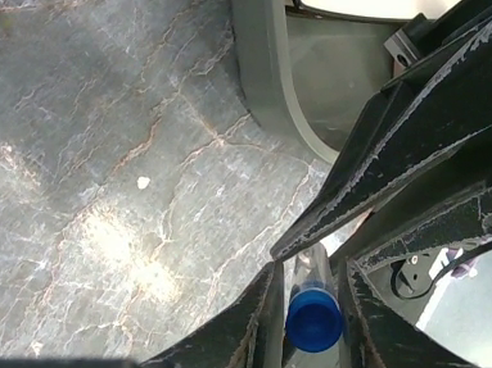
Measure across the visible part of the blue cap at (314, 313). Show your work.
Physical size ≈ 1.5 cm
Opposite edges: (314, 289), (314, 351)
Apparent size = 351 - 289 = 62 px
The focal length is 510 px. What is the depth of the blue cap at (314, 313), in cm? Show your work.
Distance = focal length * physical size / apparent size = 510 * 1.5 / 62 = 12.3 cm
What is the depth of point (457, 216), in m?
0.15
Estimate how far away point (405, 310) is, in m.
0.46
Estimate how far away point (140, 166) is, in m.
0.28
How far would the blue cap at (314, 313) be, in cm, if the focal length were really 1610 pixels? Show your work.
Distance = focal length * physical size / apparent size = 1610 * 1.5 / 62 = 39.0 cm
